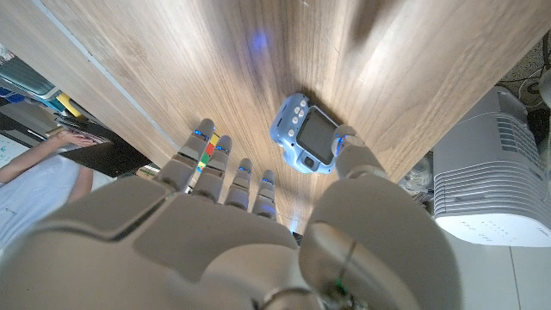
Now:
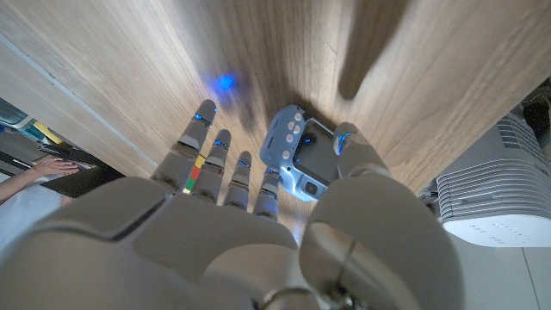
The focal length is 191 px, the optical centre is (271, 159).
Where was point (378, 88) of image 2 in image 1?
[370, 83]
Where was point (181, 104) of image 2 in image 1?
[204, 86]
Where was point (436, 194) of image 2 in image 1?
[432, 191]
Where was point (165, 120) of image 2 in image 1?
[187, 99]
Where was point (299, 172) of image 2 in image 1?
[300, 148]
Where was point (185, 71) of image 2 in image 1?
[213, 57]
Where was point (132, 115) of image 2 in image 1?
[157, 93]
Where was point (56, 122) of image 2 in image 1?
[82, 95]
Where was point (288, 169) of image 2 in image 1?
[292, 144]
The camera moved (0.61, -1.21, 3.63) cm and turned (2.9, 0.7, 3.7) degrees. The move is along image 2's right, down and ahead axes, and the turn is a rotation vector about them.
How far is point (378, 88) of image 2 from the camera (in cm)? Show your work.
Match in image 1: (370, 83)
Lens distortion: small
Corrected for the turn = (370, 83) rotated by (-2.9, -0.7, -3.7) degrees = (361, 88)
Parallax in x = 361 - 378 = -17 px
Pixels from centre = 361 - 271 = 90 px
Depth = (focal length * move right - pixels from centre * move ahead) / parallax = (191 * 0.61 - 90 * 3.63) / (-17) = (116.51 - 326.7) / (-17) = -210.19 / (-17) = 12.4 cm
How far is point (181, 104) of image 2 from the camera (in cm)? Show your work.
Match in image 1: (204, 86)
Lens distortion: small, but non-square pixels can throw off triangulation
Estimated depth ~ 21.2 cm
